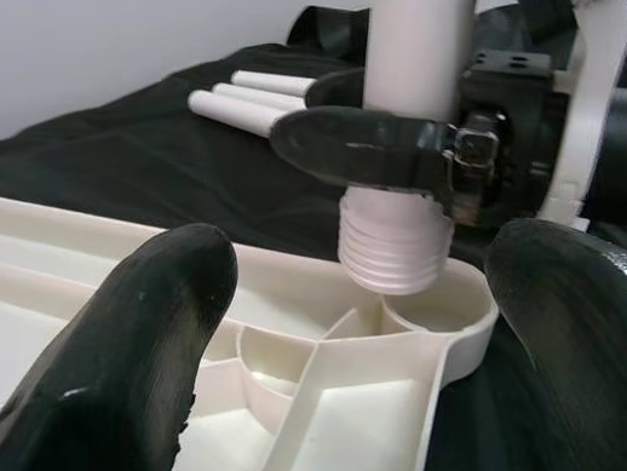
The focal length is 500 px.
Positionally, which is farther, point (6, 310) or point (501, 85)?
point (6, 310)

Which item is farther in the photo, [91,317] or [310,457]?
[310,457]

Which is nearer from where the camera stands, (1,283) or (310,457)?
(310,457)

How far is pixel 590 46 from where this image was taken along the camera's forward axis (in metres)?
0.138

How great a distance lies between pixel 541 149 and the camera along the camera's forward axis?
0.509ft

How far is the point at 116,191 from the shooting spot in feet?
1.292

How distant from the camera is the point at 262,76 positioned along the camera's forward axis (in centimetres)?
50.4

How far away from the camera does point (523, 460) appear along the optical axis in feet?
0.669

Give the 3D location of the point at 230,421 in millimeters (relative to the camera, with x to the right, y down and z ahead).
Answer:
(-36, 81, 216)

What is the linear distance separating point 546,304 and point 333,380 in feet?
0.509

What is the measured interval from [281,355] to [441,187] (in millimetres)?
109

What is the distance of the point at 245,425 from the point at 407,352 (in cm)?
7.7

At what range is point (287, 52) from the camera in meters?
0.681

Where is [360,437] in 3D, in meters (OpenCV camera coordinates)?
(0.019, 0.084, 0.206)

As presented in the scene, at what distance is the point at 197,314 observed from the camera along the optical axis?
8.3cm

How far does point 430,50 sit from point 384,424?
14.9 centimetres

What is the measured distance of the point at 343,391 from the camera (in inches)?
8.77
